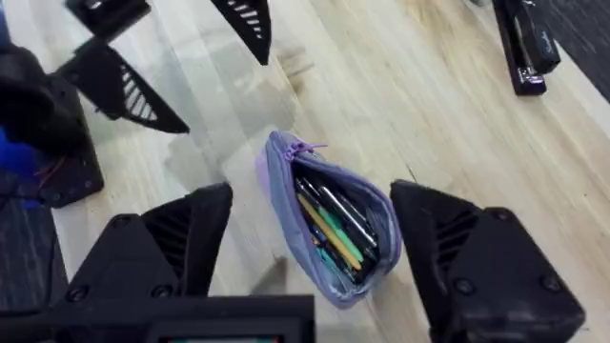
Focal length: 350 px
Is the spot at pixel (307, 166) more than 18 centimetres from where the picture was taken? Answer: yes
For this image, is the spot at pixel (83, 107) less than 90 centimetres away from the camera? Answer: yes
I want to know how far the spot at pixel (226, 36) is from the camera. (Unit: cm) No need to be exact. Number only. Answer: 54
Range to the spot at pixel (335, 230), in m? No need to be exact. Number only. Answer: 0.41
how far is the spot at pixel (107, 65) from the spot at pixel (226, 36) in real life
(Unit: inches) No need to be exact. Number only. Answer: 12
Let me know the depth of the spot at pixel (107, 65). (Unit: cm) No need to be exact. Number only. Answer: 27
